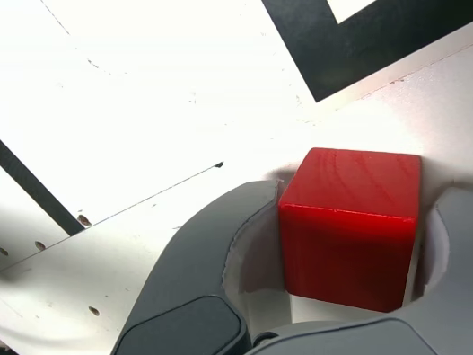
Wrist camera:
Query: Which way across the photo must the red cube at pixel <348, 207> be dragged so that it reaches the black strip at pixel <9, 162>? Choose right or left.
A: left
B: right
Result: A
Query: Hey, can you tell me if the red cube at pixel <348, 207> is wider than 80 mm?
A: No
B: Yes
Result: A
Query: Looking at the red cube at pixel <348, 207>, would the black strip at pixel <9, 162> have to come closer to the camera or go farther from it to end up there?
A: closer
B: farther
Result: A
